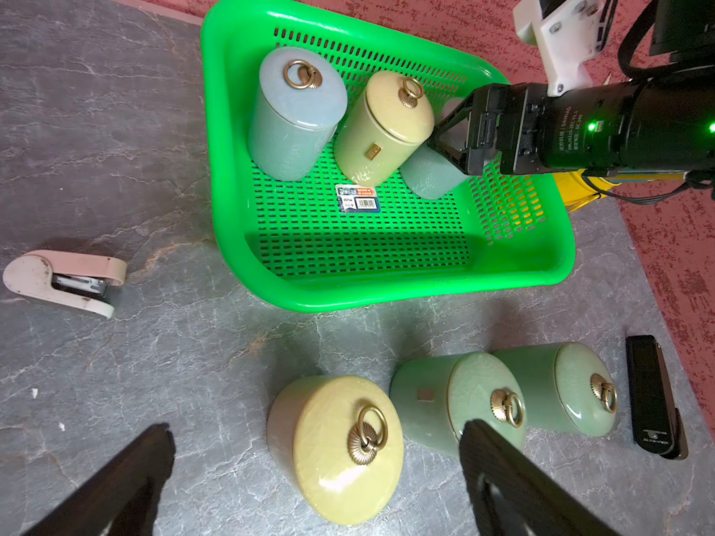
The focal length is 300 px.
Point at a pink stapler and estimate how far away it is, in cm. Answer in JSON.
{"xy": [62, 278], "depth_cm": 21.7}
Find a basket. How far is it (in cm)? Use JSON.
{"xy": [318, 259], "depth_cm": 31.5}
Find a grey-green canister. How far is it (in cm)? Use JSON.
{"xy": [562, 374], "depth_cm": 28.1}
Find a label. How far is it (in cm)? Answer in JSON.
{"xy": [357, 198], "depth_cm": 35.7}
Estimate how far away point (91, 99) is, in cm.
28.3
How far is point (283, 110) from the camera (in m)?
0.247
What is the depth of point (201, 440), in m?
0.236
